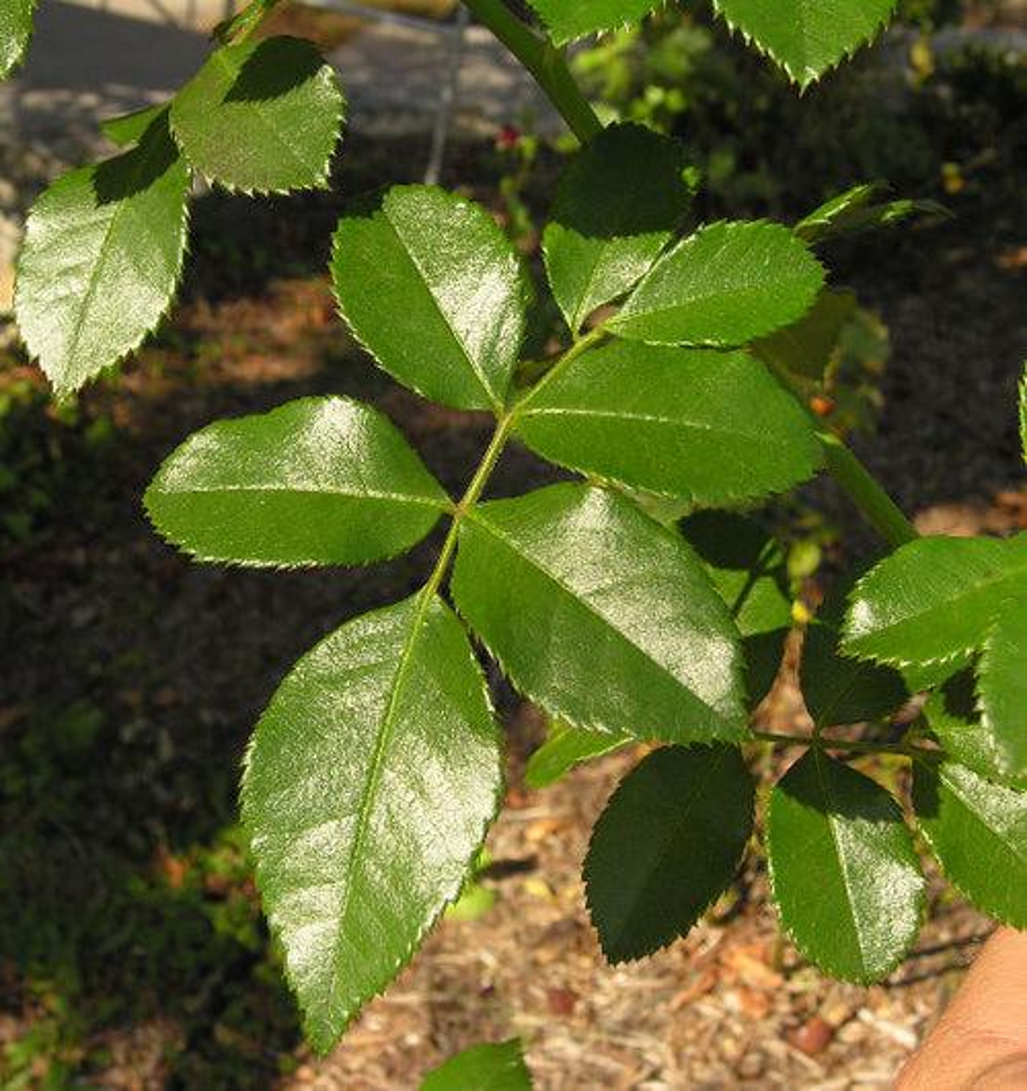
1. Give an estimate of the overall length of the green leaflet at (370, 802).
5.0 centimeters
2. Can you tell whether the green leaflet at (370, 802) is broader than 6 centimeters? Yes or no?
no
3. Give the depth of the green stem at (493, 459) relative to the camera.
27.3 centimeters
